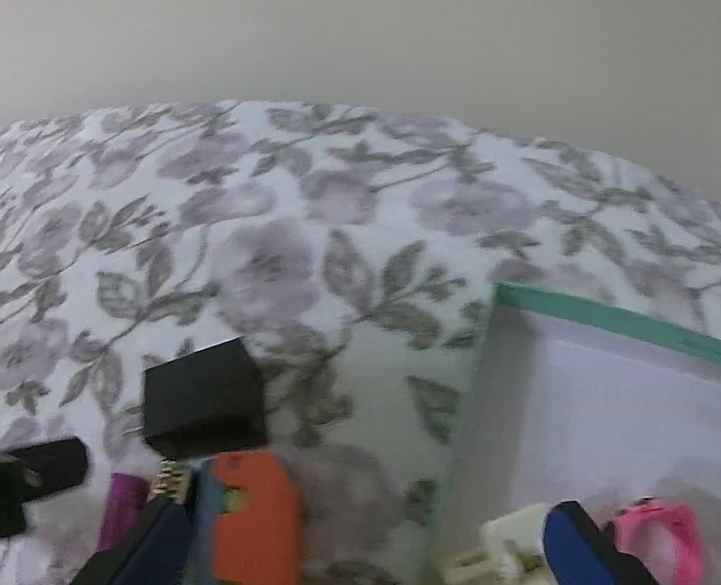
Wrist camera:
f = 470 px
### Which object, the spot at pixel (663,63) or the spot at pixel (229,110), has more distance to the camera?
the spot at pixel (229,110)

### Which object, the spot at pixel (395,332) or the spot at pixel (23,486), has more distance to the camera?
the spot at pixel (395,332)

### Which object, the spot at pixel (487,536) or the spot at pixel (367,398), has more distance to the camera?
the spot at pixel (367,398)

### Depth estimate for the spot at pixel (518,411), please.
7.6 inches

